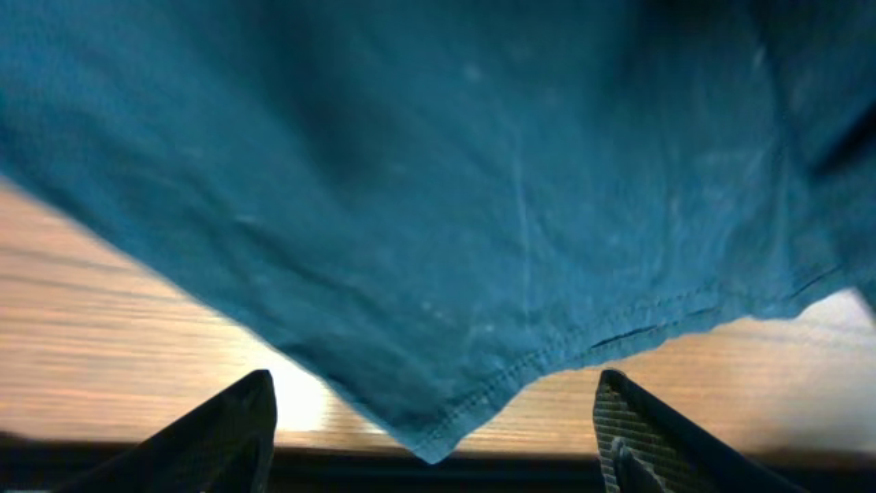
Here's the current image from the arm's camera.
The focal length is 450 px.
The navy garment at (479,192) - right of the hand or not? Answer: yes
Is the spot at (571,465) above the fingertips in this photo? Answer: no
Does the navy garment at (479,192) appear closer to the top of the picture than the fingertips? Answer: yes
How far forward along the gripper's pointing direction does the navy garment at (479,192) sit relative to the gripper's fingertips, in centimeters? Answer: 5.0 cm
